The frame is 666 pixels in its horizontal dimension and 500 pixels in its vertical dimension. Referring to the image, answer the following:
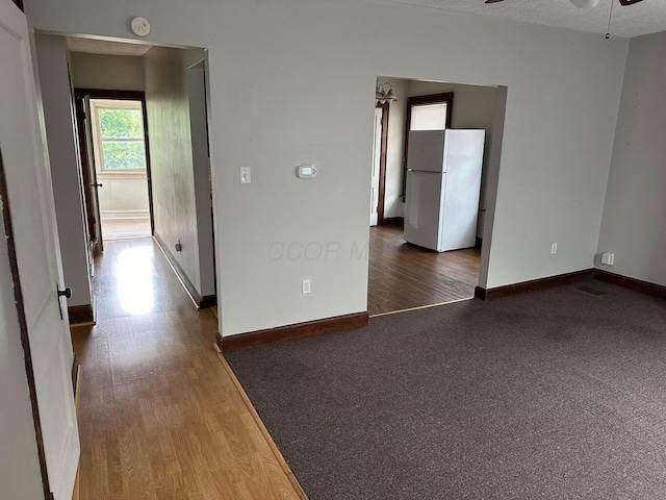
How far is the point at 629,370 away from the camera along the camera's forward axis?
121 inches

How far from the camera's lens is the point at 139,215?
879 centimetres

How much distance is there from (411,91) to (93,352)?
6.22 m

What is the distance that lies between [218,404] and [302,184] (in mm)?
1576

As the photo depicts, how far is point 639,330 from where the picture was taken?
12.2 feet

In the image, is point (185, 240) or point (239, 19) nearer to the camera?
point (239, 19)

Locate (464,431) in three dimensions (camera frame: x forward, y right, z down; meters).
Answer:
(2.40, 0.70, 0.97)

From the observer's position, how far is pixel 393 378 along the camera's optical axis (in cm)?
293

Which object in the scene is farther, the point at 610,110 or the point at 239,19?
the point at 610,110

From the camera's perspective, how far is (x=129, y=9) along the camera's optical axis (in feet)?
8.38

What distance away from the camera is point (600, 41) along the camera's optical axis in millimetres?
4312

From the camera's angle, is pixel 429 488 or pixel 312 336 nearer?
pixel 429 488

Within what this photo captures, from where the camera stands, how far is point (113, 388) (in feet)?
9.13

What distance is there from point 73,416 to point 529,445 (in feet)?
7.35

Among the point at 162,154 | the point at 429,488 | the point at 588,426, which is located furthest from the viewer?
the point at 162,154

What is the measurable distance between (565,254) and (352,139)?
290 centimetres

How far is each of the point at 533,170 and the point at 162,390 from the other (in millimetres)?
3693

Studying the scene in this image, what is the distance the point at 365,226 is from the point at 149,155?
4.33 m

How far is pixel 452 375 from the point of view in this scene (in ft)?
9.80

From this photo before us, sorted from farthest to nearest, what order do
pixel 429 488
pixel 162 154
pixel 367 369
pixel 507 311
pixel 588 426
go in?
pixel 162 154
pixel 507 311
pixel 367 369
pixel 588 426
pixel 429 488

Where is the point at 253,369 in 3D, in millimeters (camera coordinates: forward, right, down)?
(3029, -535, 801)

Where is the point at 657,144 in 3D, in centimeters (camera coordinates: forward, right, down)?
(439, 315, -103)

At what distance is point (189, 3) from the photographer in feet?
8.84
